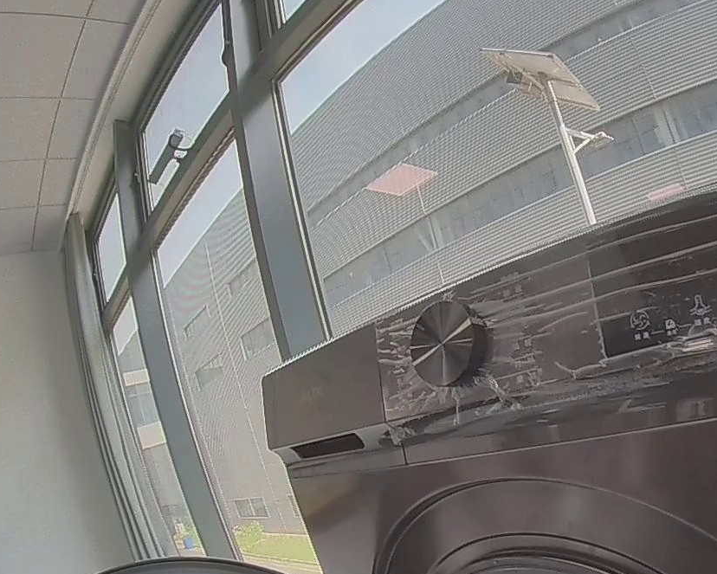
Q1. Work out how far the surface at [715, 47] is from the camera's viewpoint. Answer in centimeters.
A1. 66.1

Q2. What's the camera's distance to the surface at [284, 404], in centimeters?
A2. 48.6

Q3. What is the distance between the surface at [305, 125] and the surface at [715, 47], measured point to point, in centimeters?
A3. 126.5

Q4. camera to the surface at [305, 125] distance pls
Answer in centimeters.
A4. 164.1

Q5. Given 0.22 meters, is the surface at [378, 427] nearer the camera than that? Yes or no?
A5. no

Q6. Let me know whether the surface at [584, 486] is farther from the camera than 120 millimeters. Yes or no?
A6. yes

